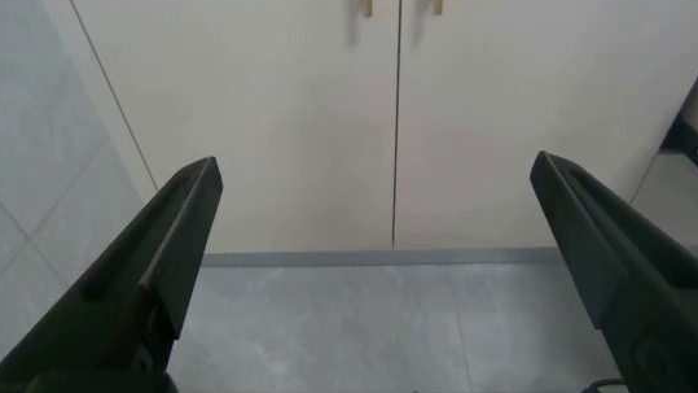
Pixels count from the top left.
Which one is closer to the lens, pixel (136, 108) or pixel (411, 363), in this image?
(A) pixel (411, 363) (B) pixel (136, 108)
B

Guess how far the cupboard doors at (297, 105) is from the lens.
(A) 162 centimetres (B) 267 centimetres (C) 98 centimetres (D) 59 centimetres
D

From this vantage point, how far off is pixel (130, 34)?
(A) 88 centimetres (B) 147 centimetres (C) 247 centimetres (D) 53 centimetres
D

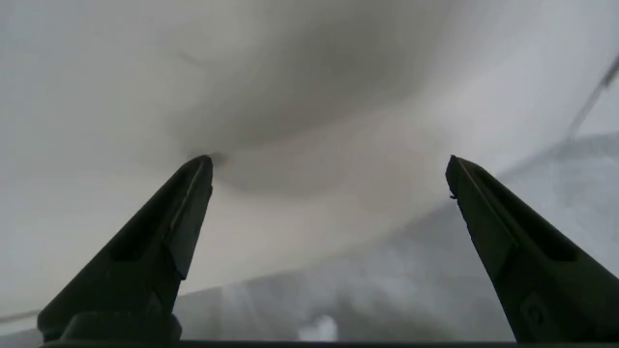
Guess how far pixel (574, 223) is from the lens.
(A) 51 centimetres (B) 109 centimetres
A

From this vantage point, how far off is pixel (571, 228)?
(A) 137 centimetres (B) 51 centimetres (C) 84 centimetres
B

